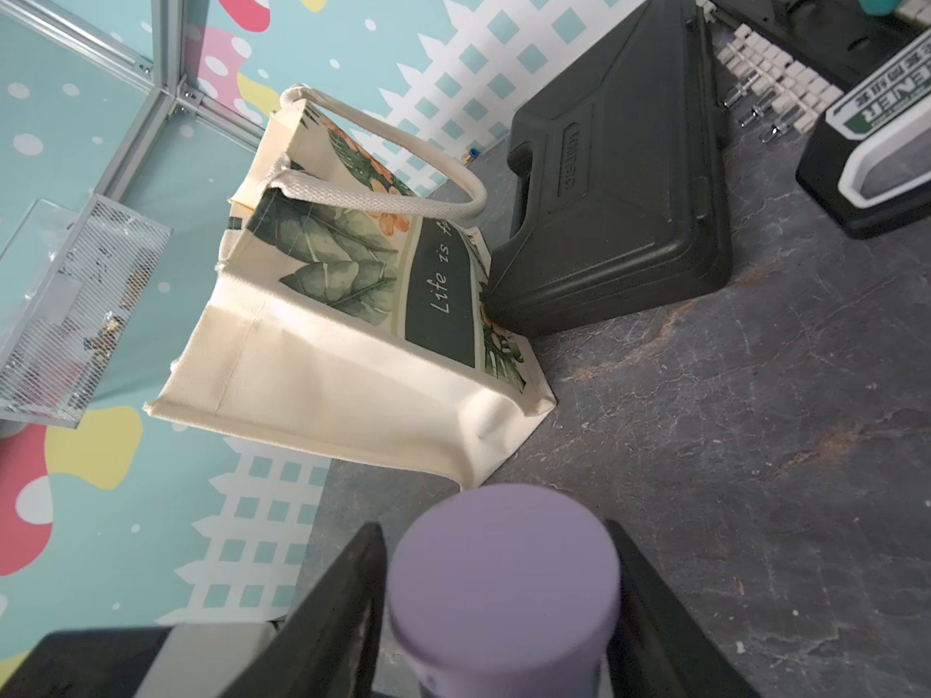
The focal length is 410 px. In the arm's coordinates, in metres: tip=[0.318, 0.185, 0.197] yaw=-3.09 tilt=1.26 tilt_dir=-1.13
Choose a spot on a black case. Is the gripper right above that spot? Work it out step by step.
Black case: pixel (619, 245)
Where the gripper would land: (795, 595)
Error right in the image ~ -0.014 m
Error up in the image ~ 0.178 m
Image right, in the arm's axes = (cos(yaw), sin(yaw)) = (cos(-3.09), sin(-3.09)) = (-0.999, -0.052)
Image up, in the arm's axes = (-sin(yaw), cos(yaw)) = (0.052, -0.999)
Move = error right * image right + error up * image up = -0.014 * (-0.999, -0.052) + 0.178 * (0.052, -0.999) = (0.023, -0.177) m
Target = tip + move = (0.318, 0.185) + (0.023, -0.177) = (0.341, 0.008) m
Distance to move = sqrt(0.023**2 + (-0.177)**2) = 0.178 m
Lined up (within 0.02 m)? 0.178 >= 0.02, so no
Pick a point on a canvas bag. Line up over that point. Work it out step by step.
Canvas bag: pixel (345, 355)
Where the gripper would land: (795, 595)
Error right in the image ~ -0.169 m
Error up in the image ~ 0.128 m
Image right, in the arm's axes = (cos(yaw), sin(yaw)) = (cos(-3.09), sin(-3.09)) = (-0.999, -0.052)
Image up, in the arm's axes = (-sin(yaw), cos(yaw)) = (0.052, -0.999)
Move = error right * image right + error up * image up = -0.169 * (-0.999, -0.052) + 0.128 * (0.052, -0.999) = (0.175, -0.119) m
Target = tip + move = (0.318, 0.185) + (0.175, -0.119) = (0.493, 0.066) m
Distance to move = sqrt(0.175**2 + (-0.119)**2) = 0.212 m
Lined up to begin with (within 0.02 m)? 0.212 >= 0.02, so no
